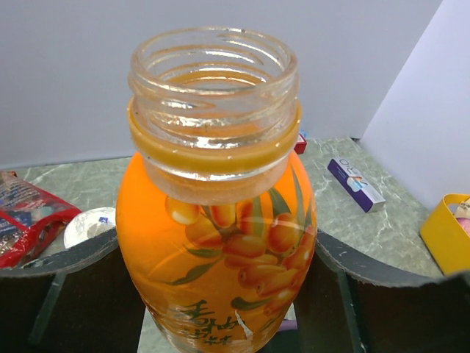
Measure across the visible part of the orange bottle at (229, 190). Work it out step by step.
True size ~ 5.3 cm
Edges: (120, 190), (311, 190)
Size in pixels = 311 - 120 = 191 px
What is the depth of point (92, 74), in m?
0.585
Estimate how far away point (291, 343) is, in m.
0.228
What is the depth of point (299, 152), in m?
0.896
